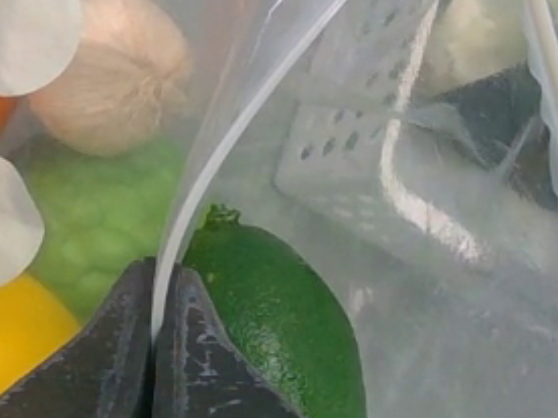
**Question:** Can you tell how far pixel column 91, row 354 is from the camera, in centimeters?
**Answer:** It's about 9.9 cm away.

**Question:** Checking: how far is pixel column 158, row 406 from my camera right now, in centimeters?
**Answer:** It's about 8.8 cm away.

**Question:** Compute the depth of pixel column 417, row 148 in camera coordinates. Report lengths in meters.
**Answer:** Approximately 0.352 m.

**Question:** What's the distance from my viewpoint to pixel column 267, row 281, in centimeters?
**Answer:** It's 20.3 cm away.

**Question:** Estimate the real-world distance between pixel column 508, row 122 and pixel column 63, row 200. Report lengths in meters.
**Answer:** Around 0.207 m, point to point.

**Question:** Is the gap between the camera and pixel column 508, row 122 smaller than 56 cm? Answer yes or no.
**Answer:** yes

